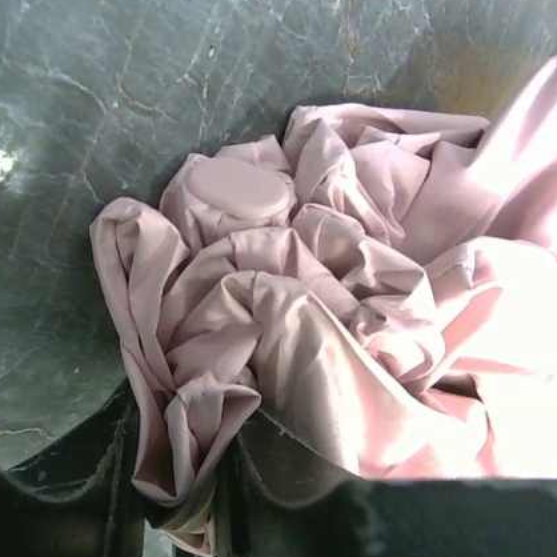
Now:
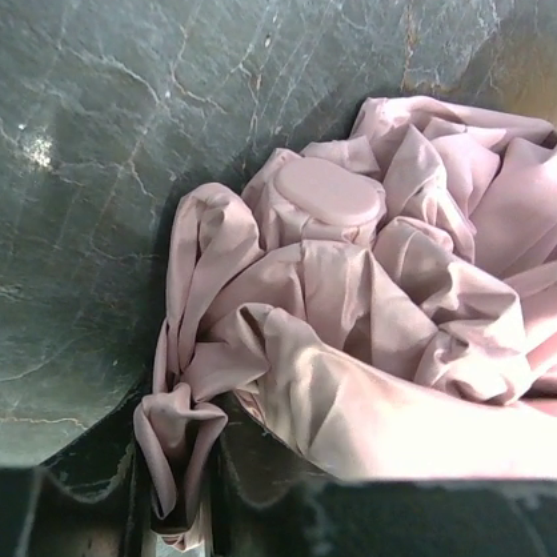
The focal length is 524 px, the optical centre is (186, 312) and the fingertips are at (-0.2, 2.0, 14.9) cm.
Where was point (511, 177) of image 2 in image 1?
[437, 180]
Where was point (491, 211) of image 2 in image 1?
[421, 213]
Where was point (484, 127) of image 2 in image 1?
[420, 132]
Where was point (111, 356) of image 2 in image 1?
[72, 364]
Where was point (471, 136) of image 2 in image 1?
[397, 142]
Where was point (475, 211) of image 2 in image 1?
[406, 214]
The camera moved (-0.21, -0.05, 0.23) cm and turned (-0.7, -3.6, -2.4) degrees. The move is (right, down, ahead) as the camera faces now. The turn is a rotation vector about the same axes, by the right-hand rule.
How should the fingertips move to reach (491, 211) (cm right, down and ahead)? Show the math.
Same point in image 1: (421, 213)
Lens distortion: too large to triangulate
Depth by eye: about 14.7 cm
Right of the camera = (x - centre x) * depth / focal length = (491 - 186) * 14.7 / 524 = 8.6 cm
Down from the camera = (y - centre y) * depth / focal length = (211 - 312) * 14.7 / 524 = -2.8 cm
Offset = (right, down, depth) - fingertips = (8.6, -2.8, 14.7) - (-0.2, 2.0, 14.9) = (8.8, -4.8, -0.2) cm
Between the fingers? no
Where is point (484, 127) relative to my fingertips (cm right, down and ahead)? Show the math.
Same point in image 1: (420, 132)
Lens distortion: small, but the shift is too small to rely on once the turn is undone
Depth by eye: about 15.5 cm
Right of the camera = (x - centre x) * depth / focal length = (484 - 186) * 15.5 / 524 = 8.8 cm
Down from the camera = (y - centre y) * depth / focal length = (127 - 312) * 15.5 / 524 = -5.5 cm
Offset = (right, down, depth) - fingertips = (8.8, -5.5, 15.5) - (-0.2, 2.0, 14.9) = (9.0, -7.5, 0.6) cm
Between the fingers? no
